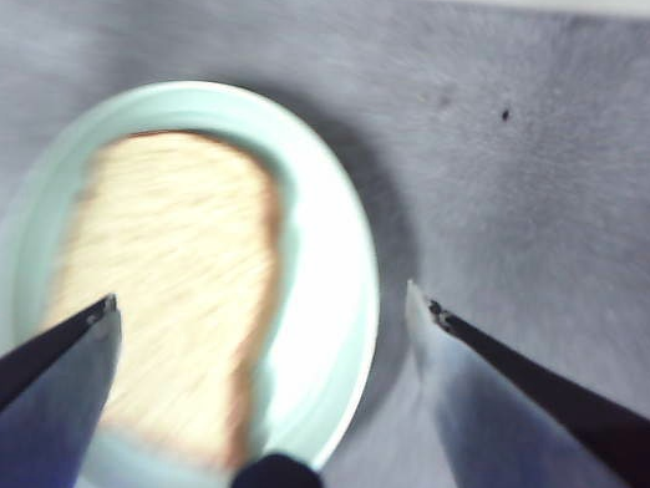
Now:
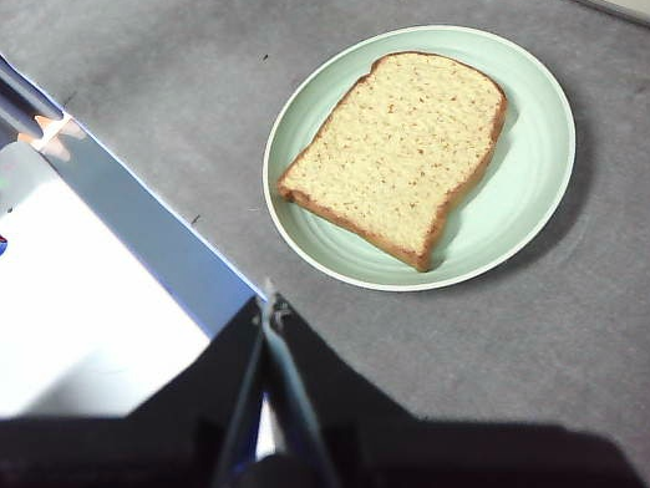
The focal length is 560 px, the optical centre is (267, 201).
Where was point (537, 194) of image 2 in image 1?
[353, 311]
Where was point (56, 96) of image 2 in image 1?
out of view
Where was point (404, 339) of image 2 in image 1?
out of view
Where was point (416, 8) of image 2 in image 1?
[134, 43]
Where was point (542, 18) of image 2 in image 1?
[290, 19]
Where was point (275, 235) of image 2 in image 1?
hidden
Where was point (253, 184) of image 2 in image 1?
hidden
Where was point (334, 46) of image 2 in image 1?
[52, 130]
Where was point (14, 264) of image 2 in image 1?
out of view
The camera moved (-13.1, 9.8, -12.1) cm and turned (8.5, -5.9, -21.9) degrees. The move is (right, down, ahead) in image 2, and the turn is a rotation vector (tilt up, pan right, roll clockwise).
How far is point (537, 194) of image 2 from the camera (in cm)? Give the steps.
In image 1: (353, 311)
Lens distortion: small
Corrected for the turn = (353, 311) rotated by (-8.5, 5.9, 21.9) degrees = (350, 439)
Disparity in y = 439 - 194 = 245 px
Pixels from centre = 439 - 201 = 238 px
Depth = (focal length * move down - pixels from centre * move ahead) / disparity = (560 * 9.8 - 238 * (-12.1)) / 245 = (5488 - (-2879.8)) / 245 = 8367.8 / 245 = 34.2 cm
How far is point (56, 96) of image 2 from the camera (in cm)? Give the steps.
In image 1: out of view, so can't triangulate
Depth ≈ 56.4 cm
